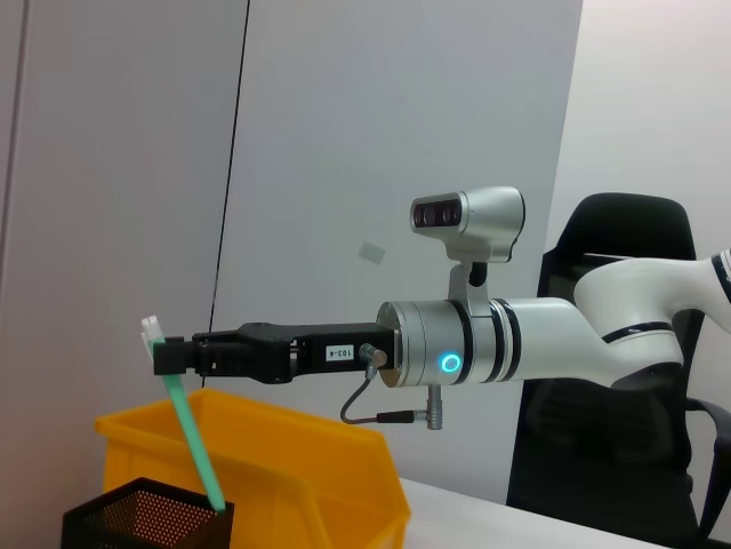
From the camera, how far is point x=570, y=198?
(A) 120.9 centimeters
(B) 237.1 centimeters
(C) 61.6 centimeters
(B)
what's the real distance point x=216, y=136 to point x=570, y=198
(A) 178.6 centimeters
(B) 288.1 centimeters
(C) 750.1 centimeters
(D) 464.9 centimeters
(A)
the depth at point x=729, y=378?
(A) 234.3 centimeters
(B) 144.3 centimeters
(A)
